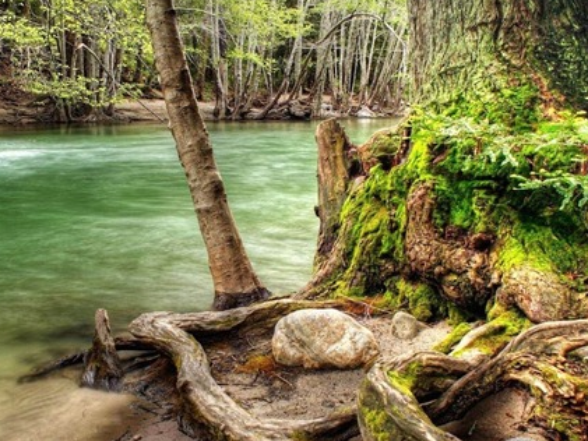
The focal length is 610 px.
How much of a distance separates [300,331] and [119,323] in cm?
208

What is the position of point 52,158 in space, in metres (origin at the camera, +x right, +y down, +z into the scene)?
(-6.48, -1.67, 15.86)

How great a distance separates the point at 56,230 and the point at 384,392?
751 cm

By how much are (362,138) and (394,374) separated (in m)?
20.3

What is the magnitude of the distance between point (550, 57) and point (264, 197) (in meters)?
8.28

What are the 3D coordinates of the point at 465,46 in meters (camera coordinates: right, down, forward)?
(1.12, -1.14, 4.12)

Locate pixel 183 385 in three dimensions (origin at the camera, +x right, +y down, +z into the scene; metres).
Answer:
(-0.61, 0.92, 3.35)

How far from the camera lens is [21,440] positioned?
325 centimetres

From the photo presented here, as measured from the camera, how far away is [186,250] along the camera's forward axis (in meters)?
7.84

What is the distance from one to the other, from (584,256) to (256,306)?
6.81ft

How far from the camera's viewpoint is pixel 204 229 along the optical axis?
4.88 m

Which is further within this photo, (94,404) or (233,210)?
(233,210)

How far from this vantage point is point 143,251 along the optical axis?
774 centimetres

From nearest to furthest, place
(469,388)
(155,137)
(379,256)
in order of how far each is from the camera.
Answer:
(469,388)
(379,256)
(155,137)

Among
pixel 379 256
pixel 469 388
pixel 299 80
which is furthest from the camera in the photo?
pixel 299 80

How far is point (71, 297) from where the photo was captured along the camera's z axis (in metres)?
5.83

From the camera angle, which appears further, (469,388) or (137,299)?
(137,299)

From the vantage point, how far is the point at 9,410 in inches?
141

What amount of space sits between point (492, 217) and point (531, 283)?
1.71ft

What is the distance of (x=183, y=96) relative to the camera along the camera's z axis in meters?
4.58

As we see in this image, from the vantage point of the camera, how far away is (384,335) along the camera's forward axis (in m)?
3.82

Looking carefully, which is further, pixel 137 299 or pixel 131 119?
pixel 131 119

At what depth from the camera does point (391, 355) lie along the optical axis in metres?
3.52
